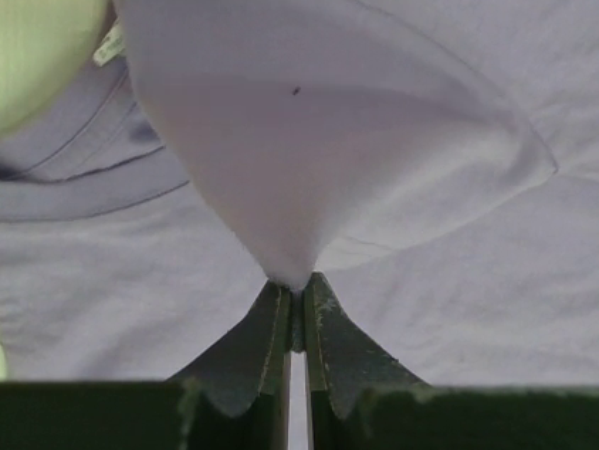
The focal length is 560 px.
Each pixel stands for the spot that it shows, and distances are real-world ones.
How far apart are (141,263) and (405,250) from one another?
5.20 inches

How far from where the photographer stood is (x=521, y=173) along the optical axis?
28.2cm

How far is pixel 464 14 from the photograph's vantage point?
0.800 feet

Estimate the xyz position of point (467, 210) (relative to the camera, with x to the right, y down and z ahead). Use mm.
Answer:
(87, -7, 284)

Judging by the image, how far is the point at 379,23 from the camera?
0.239 metres

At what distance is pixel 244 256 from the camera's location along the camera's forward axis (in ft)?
0.902

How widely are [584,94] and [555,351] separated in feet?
0.526

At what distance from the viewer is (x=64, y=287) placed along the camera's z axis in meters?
0.261

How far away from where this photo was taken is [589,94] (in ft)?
0.900

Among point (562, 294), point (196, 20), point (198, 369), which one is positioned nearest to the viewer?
point (198, 369)

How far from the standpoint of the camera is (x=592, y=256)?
31.8 cm

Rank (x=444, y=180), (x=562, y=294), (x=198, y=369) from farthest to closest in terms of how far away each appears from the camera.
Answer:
1. (x=562, y=294)
2. (x=444, y=180)
3. (x=198, y=369)

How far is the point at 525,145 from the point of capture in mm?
275

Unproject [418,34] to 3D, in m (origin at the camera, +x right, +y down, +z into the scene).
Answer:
(0.053, -0.085, 0.245)

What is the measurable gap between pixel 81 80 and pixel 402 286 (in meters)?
0.187

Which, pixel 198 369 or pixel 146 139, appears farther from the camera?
pixel 146 139

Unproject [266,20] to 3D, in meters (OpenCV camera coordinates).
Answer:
(-0.014, -0.085, 0.230)

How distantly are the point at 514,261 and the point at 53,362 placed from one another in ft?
0.817

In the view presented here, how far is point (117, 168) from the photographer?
244mm

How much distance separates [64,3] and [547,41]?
0.213m

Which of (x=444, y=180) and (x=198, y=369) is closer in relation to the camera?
(x=198, y=369)

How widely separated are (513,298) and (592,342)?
73 mm

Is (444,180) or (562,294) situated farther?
(562,294)
